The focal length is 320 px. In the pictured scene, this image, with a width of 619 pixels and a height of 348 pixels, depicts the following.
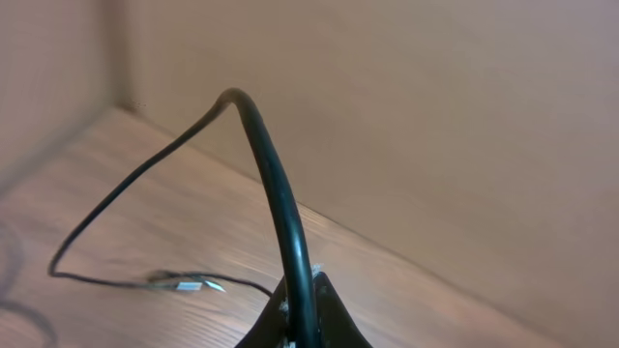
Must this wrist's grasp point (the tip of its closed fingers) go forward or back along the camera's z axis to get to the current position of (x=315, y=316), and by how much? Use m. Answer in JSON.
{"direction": "back", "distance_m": 0.029}

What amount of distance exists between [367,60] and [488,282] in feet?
1.752

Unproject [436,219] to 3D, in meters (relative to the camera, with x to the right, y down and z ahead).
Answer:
(0.227, 0.082, 0.566)

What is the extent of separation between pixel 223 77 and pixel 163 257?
0.315 meters

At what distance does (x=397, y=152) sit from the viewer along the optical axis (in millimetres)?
488

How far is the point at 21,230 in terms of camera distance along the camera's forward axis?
0.475m

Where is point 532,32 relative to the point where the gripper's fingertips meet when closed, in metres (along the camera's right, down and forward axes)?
(0.226, -0.178, 0.220)

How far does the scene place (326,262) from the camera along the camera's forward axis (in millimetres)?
625

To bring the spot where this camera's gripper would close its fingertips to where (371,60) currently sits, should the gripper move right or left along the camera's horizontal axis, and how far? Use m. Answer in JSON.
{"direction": "right", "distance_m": 0.079}

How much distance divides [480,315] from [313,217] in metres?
0.427

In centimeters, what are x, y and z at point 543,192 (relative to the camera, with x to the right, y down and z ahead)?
(33.3, 2.6, 44.5)

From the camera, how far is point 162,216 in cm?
56.0

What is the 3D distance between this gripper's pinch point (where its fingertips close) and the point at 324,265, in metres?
0.546

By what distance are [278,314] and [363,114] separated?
42.1 cm

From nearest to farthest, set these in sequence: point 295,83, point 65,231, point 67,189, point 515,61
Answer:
point 515,61 → point 295,83 → point 65,231 → point 67,189

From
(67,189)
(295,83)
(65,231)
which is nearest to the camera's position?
(295,83)

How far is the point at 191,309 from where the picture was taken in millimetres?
498

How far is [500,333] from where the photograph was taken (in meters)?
0.680

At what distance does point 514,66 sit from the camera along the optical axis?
1.126ft

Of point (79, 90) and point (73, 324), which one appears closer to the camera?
point (73, 324)

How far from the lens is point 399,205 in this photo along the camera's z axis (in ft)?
1.877

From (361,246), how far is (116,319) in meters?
0.454

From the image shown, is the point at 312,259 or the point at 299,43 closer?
the point at 299,43

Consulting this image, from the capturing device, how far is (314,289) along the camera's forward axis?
0.073 m

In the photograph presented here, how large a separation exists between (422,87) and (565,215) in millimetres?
296

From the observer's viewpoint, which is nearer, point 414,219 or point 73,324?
point 73,324

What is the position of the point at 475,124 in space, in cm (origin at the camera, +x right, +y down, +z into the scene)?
(21.5, -6.6, 40.8)
